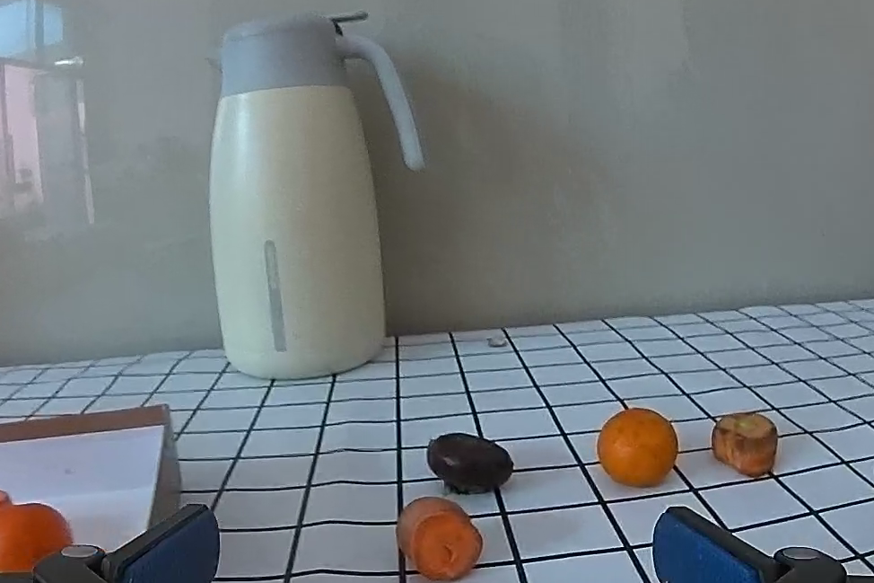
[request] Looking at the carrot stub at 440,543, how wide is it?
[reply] Roughly 1.1 in
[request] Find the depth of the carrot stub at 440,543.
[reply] Roughly 9.7 in
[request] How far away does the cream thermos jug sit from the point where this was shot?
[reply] Roughly 18.0 in
